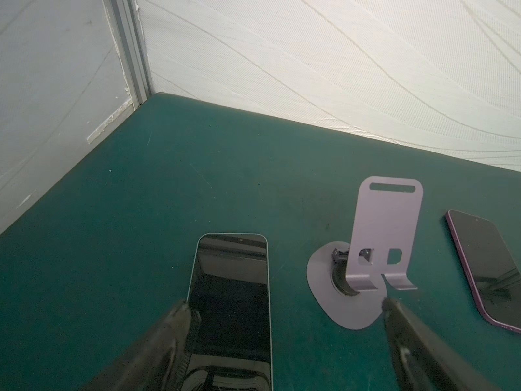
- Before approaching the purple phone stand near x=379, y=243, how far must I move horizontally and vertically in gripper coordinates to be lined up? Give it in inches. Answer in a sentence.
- The in-plane displacement from the gripper axis to the purple phone stand near x=379, y=243 amounts to 3.1 inches right and 1.2 inches down.
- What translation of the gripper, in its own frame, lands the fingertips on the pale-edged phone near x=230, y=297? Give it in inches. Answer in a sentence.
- Using the gripper's own axes, the move from the fingertips to the pale-edged phone near x=230, y=297 is 1.9 inches left, 3.4 inches down and 3.0 inches forward.
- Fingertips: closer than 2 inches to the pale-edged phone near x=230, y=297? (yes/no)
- no
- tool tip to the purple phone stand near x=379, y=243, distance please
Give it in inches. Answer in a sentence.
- Right now, the purple phone stand near x=379, y=243 is 4.5 inches from the gripper tips.
